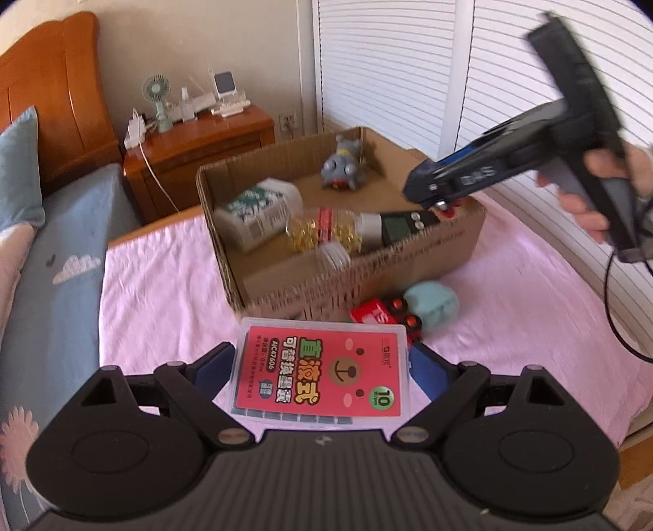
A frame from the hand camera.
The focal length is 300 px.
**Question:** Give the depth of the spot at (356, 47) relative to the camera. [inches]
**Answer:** Depth: 32.3in.

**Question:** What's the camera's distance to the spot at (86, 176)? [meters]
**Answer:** Roughly 0.744m.

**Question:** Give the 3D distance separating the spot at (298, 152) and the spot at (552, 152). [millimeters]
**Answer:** Roughly 338mm in a straight line.

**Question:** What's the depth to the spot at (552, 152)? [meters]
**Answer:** Looks like 0.132m.

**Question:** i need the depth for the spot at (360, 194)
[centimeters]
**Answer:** Looks like 39.3cm.

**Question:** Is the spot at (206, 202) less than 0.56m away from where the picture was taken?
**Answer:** Yes.

